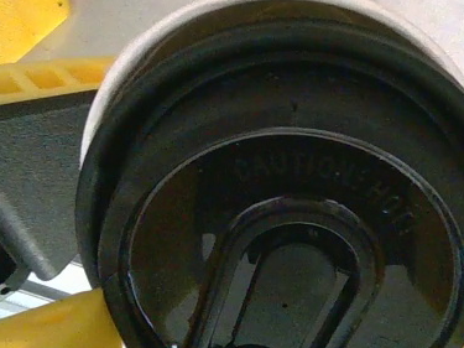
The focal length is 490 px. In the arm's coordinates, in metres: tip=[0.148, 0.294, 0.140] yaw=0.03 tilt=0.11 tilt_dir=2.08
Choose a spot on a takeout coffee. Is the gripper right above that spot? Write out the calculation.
Takeout coffee: at (297, 219)
Going straight down, the gripper lands at: (295, 318)
Gap right in the image ≈ 0.000 m
Gap up in the image ≈ 0.025 m
Image right, in the arm's axes = (cos(yaw), sin(yaw)) = (cos(0.03), sin(0.03)) = (1.000, 0.030)
Image up, in the arm's axes = (-sin(yaw), cos(yaw)) = (-0.030, 1.000)
Move = gap right * image right + gap up * image up = 0.000 * (1.000, 0.030) + 0.025 * (-0.030, 1.000) = (-0.001, 0.025) m
New position = tip + move = (0.148, 0.294) + (-0.001, 0.025) = (0.147, 0.319) m
Distance to move = sqrt((-0.001)^2 + 0.025^2) = 0.025 m
Lined up (within 0.02 m)? 0.025 >= 0.02, so no
